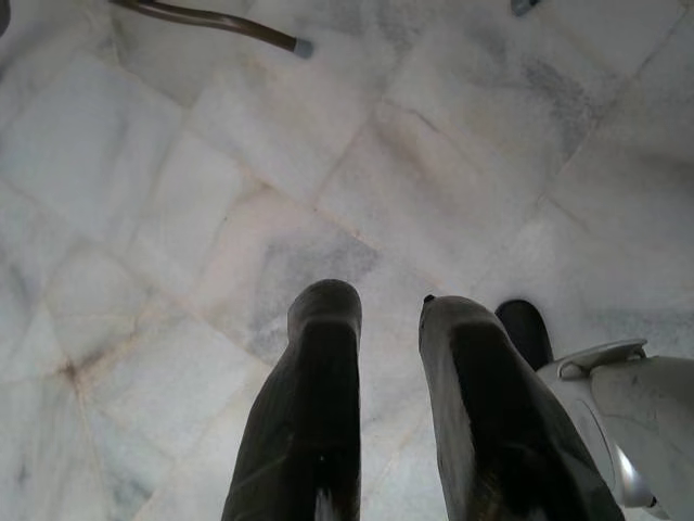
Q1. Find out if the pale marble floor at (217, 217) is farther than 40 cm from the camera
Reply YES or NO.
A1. YES

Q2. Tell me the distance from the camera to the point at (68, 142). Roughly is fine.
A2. 84 cm

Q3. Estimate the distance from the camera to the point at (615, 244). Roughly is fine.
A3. 60 cm

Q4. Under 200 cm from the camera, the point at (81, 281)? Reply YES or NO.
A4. YES

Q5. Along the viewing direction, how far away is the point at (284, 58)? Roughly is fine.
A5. 71 cm

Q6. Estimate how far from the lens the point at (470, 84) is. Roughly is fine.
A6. 65 cm

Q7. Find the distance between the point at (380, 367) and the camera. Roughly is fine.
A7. 67 cm

